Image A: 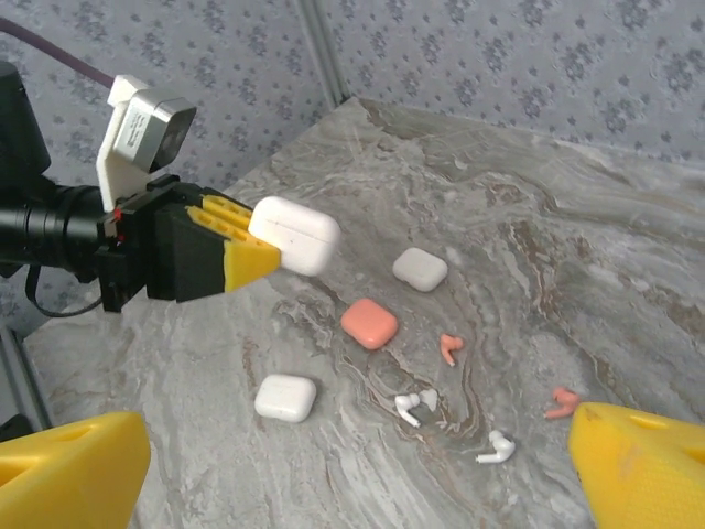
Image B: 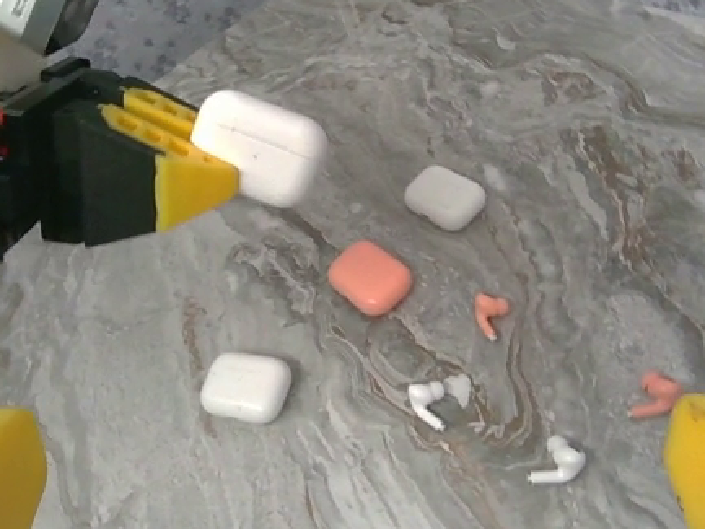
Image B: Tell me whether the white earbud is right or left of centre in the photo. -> right
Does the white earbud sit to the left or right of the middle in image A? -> right
